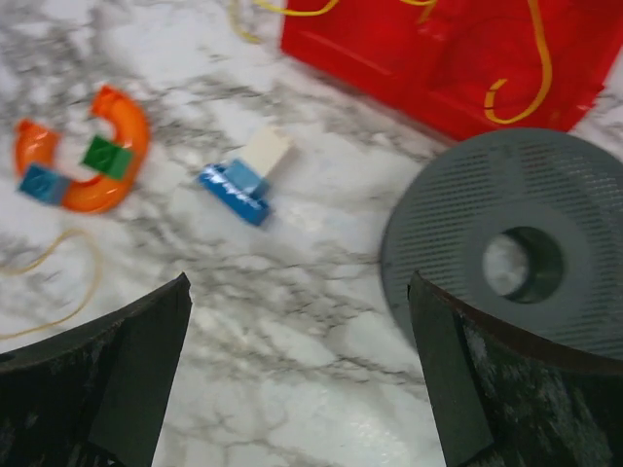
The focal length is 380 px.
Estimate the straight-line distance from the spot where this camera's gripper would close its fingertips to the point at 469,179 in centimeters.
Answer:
18.4

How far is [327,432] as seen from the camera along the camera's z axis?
13.43 inches

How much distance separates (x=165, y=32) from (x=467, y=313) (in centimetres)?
40.9

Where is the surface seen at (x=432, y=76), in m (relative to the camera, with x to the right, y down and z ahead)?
(0.093, -0.125, 0.297)

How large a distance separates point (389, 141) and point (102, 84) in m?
0.297

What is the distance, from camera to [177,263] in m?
0.367

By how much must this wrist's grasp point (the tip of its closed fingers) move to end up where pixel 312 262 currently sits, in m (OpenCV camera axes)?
(0.005, 0.005, 0.203)

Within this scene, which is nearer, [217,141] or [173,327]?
[173,327]

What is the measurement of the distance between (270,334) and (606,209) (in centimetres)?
28.3

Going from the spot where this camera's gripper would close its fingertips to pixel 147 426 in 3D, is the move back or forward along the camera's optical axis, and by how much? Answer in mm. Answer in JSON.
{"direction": "back", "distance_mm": 39}

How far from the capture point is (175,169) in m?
0.373

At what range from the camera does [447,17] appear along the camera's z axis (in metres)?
0.272

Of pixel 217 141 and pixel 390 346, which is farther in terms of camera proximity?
pixel 217 141

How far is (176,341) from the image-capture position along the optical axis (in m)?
0.133

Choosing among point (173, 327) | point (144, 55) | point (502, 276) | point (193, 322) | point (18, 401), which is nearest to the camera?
point (18, 401)

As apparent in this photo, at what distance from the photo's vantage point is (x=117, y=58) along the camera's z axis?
0.388 m

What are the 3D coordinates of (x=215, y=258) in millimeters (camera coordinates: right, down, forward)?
(-93, 22, 363)

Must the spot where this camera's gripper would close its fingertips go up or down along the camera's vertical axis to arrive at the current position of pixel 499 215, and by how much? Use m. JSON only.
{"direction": "up", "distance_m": 0.034}

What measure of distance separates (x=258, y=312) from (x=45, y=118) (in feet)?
0.991

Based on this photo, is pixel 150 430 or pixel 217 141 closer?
pixel 150 430

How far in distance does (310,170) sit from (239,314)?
15.0 centimetres

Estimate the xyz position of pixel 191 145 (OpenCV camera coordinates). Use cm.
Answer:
(-12.0, -8.8, 37.3)

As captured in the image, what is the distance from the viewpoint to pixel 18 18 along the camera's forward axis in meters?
0.404

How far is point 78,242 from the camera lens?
380 millimetres

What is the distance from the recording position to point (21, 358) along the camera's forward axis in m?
0.075

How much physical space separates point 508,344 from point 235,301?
0.993 feet

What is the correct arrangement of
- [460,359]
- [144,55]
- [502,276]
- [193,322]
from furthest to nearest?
1. [144,55]
2. [193,322]
3. [502,276]
4. [460,359]
